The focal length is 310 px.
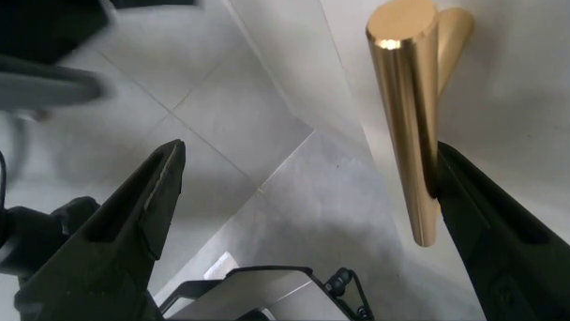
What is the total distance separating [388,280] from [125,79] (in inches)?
25.98

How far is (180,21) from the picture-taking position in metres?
0.489

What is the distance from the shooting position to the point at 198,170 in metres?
0.700

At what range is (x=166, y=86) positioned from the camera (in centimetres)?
53.4

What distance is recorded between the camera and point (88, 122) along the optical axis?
504mm

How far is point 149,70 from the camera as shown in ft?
1.651

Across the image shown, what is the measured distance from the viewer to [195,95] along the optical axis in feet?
1.888

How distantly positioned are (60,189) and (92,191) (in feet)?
0.178

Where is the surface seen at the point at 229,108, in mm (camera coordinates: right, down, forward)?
(-116, -108, 637)

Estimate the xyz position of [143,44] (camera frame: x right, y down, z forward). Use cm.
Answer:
(-22.2, -18.2, 47.7)

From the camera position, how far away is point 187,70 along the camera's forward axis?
0.539 meters

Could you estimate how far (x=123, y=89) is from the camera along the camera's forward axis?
0.499 m

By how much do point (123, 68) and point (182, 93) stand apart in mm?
106

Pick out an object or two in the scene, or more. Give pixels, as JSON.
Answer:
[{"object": "door handle", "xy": [409, 121]}]
